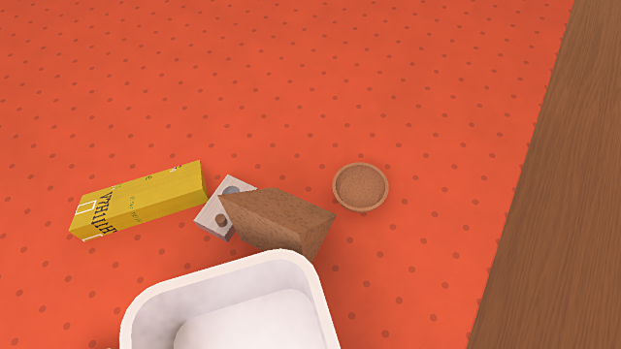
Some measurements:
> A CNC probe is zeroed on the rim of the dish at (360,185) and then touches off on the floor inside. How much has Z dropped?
1.1 cm
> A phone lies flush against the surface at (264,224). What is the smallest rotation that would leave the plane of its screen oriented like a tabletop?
90 deg
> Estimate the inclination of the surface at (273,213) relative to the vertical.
36 deg
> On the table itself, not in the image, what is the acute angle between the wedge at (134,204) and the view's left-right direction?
19 deg
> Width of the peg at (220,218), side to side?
1.0 cm
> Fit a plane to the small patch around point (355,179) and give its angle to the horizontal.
1 deg
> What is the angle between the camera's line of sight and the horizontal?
59 deg
